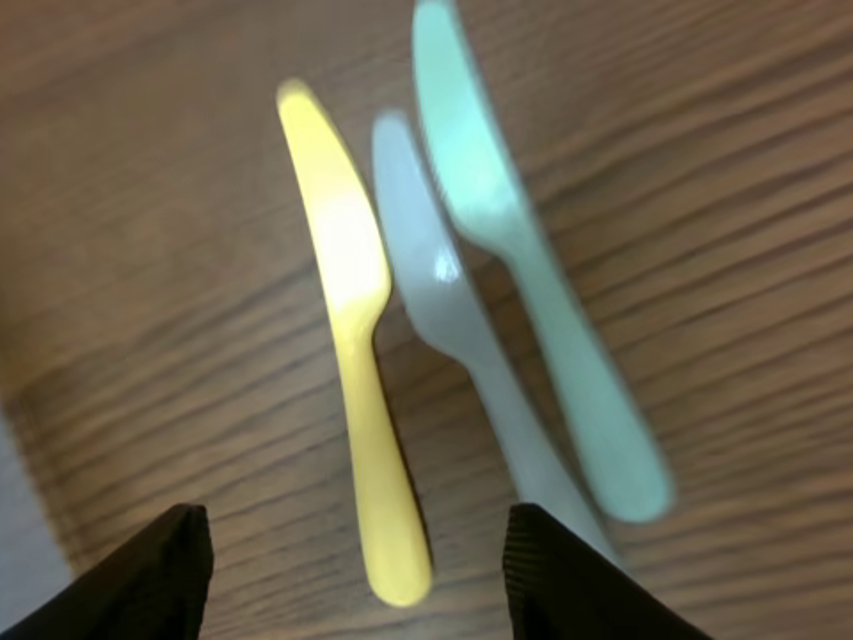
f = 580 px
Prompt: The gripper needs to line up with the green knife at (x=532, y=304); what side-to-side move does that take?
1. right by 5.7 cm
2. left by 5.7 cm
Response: 1. right by 5.7 cm

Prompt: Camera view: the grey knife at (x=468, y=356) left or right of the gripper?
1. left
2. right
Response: 2. right

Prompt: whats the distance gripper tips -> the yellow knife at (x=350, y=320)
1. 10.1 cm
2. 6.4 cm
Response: 1. 10.1 cm

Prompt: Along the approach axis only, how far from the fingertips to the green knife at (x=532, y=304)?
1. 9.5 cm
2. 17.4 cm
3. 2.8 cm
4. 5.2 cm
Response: 1. 9.5 cm

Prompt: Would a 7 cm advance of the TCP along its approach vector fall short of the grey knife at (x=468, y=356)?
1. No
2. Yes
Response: 2. Yes

